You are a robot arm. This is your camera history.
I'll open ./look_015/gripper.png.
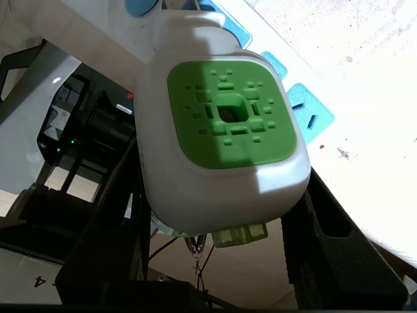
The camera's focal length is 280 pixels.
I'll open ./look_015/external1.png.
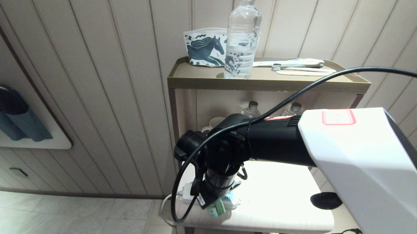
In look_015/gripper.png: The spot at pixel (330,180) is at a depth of 213 mm.
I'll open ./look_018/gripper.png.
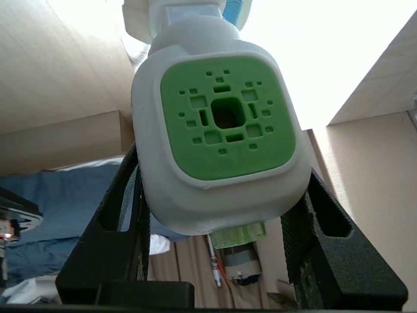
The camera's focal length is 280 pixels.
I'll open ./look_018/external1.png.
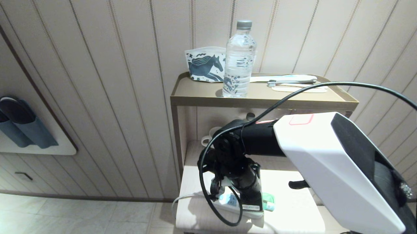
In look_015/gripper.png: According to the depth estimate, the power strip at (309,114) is 174 mm from the camera.
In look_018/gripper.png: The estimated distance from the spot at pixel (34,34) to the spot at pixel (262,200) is 1258 mm.
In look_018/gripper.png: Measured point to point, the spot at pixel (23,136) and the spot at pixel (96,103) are 523 mm apart.
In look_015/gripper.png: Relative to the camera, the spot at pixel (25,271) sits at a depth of 262 mm.
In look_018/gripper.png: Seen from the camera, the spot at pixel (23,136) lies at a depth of 1571 mm.
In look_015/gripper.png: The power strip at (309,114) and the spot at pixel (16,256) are 301 mm apart.
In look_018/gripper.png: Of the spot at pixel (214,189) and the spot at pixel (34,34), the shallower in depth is the spot at pixel (214,189).
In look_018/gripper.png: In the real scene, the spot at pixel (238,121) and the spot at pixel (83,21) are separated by 1150 mm, point to point.
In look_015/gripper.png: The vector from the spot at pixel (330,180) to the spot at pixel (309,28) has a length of 109 mm.
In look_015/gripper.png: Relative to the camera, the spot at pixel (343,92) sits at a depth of 180 mm.
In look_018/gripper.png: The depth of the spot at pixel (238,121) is 86 mm.
